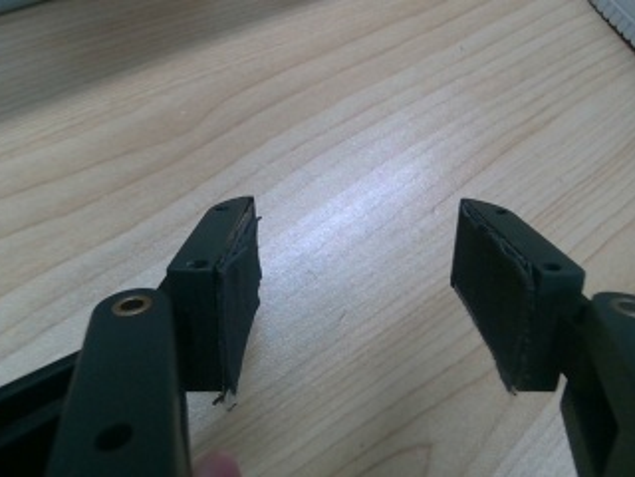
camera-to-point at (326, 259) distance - 5.3 inches
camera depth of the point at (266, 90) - 6.2 inches
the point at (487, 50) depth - 7.3 inches
